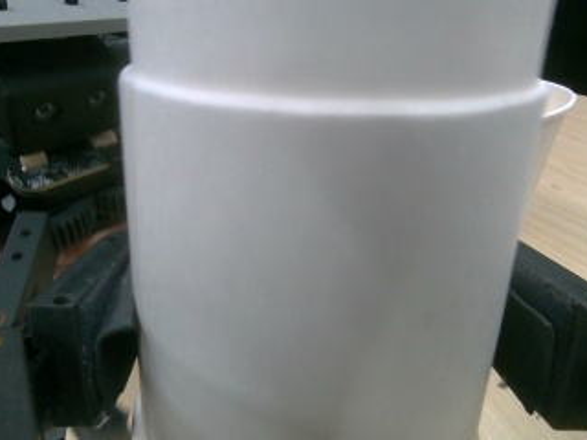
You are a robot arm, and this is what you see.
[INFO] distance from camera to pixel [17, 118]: 4.8 in.
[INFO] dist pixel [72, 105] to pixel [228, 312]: 4.7 in.
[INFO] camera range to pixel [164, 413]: 2.7 in.
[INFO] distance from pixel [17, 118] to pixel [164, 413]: 4.3 in.
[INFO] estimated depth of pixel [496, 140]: 2.0 in.
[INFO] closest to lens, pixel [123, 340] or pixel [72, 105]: Pixel [123, 340].
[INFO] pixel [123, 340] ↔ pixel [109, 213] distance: 3.8 in.
